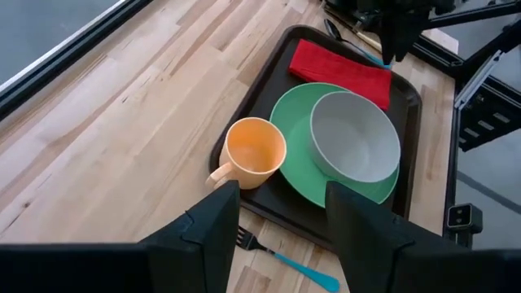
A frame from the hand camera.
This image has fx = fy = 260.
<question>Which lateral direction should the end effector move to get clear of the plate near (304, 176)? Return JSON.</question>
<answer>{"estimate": "left"}</answer>
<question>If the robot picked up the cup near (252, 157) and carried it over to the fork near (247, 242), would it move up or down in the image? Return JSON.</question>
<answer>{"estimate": "down"}</answer>
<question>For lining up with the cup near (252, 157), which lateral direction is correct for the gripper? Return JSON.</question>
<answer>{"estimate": "left"}</answer>
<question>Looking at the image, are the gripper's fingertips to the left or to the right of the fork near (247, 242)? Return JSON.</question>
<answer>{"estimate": "right"}</answer>
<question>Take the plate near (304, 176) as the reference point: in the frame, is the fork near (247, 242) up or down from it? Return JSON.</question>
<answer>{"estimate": "down"}</answer>
